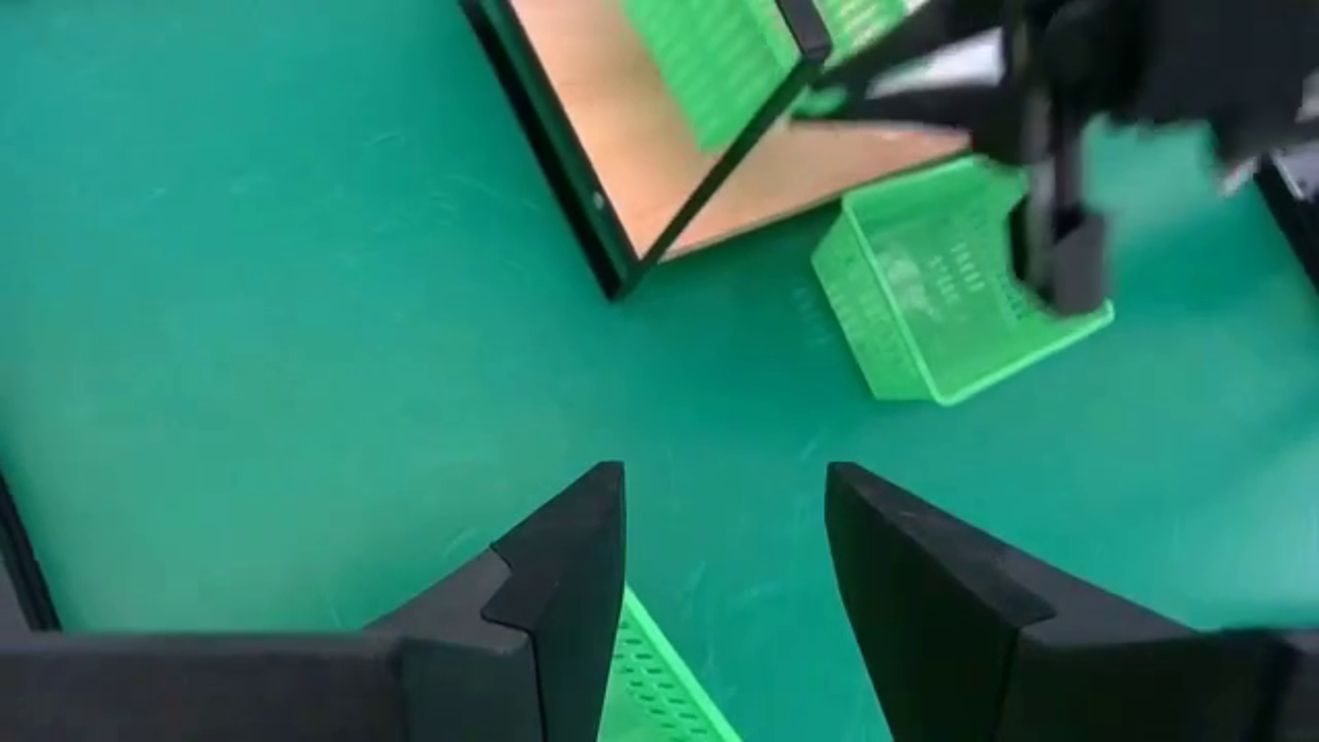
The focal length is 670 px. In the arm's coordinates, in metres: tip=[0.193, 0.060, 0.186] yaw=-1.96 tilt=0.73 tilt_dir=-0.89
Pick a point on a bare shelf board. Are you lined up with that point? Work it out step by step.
Bare shelf board: pixel (808, 163)
Spot straight below the gripper: (508, 537)
Error right in the picture ≈ 0.123 m
Error up in the picture ≈ 0.177 m
Picture right, in the arm's axes = (cos(yaw), sin(yaw)) = (cos(-1.96), sin(-1.96)) = (-0.379, -0.925)
Picture up, in the arm's axes = (-sin(yaw), cos(yaw)) = (0.925, -0.379)
Move = error right · picture right + error up · picture up = 0.123 · (-0.379, -0.925) + 0.177 · (0.925, -0.379) = (0.117, -0.181) m
Target = tip + move = (0.193, 0.060) + (0.117, -0.181) = (0.310, -0.121) m
Distance to move = √(0.117² + (-0.181)²) = 0.216 m
Lined up (within 0.02 m)? 0.216 ≥ 0.02, so no
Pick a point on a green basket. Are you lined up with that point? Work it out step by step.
Green basket: pixel (944, 328)
Spot straight below the gripper: (508, 537)
Error right in the picture ≈ 0.247 m
Error up in the picture ≈ 0.124 m
Picture right, in the arm's axes = (cos(yaw), sin(yaw)) = (cos(-1.96), sin(-1.96)) = (-0.379, -0.925)
Picture up, in the arm's axes = (-sin(yaw), cos(yaw)) = (0.925, -0.379)
Move = error right · picture right + error up · picture up = 0.247 · (-0.379, -0.925) + 0.124 · (0.925, -0.379) = (0.021, -0.275) m
Target = tip + move = (0.193, 0.060) + (0.021, -0.275) = (0.214, -0.215) m
Distance to move = √(0.021² + (-0.275)²) = 0.276 m
Lined up (within 0.02 m)? 0.276 ≥ 0.02, so no
